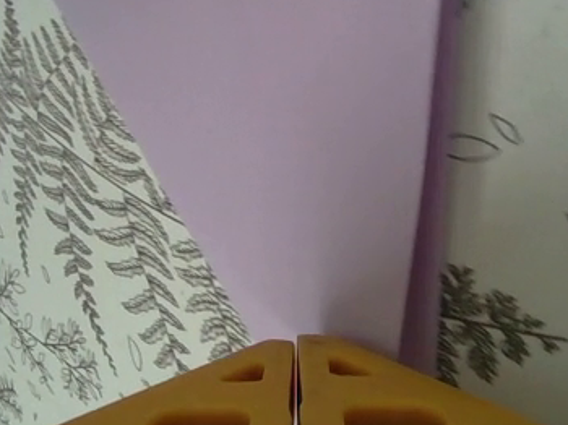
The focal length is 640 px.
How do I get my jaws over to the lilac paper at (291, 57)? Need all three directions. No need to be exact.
left: 0 cm, up: 4 cm and forward: 2 cm
